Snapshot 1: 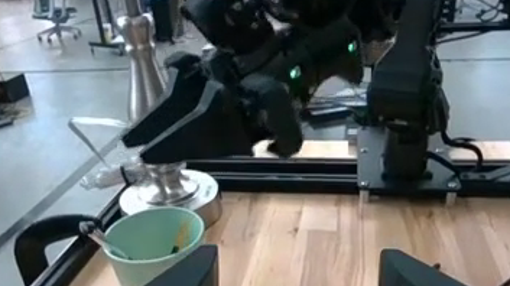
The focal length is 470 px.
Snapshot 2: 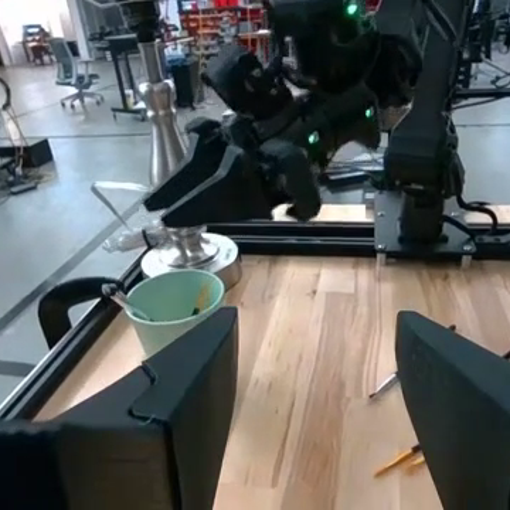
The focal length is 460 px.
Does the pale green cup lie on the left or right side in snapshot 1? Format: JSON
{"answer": "left"}
